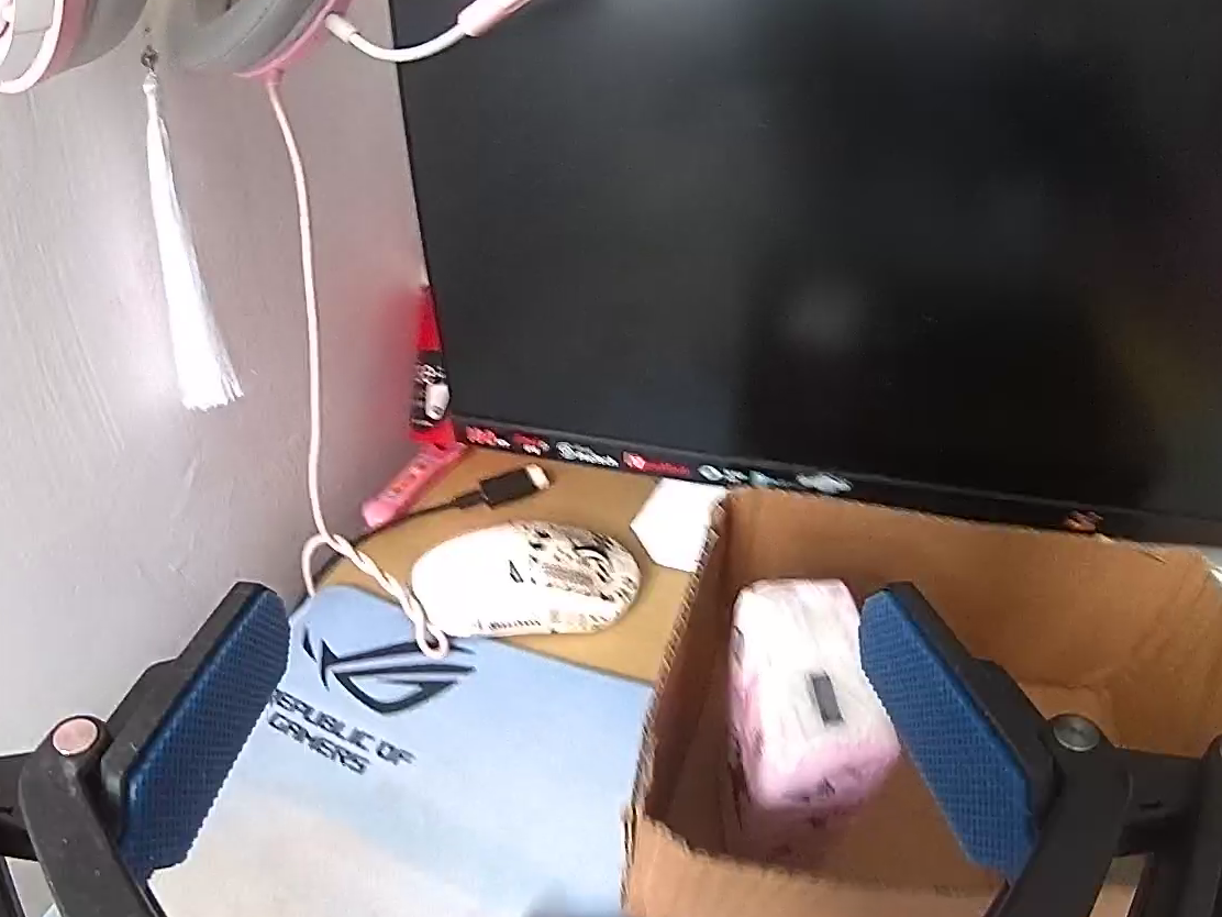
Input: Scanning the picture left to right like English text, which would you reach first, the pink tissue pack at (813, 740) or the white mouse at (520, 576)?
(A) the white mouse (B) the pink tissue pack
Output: A
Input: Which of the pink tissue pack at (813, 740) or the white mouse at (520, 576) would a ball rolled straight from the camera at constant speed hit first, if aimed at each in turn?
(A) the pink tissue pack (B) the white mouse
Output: A
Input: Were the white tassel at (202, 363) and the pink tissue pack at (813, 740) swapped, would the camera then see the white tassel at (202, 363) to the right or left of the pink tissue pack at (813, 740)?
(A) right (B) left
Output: A
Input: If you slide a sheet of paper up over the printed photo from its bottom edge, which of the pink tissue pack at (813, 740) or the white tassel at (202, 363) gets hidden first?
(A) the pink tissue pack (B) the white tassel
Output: A
